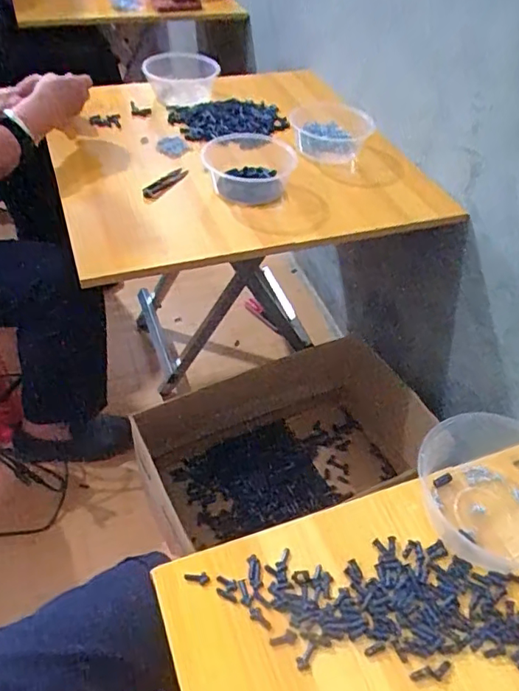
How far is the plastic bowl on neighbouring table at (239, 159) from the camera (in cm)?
88.7
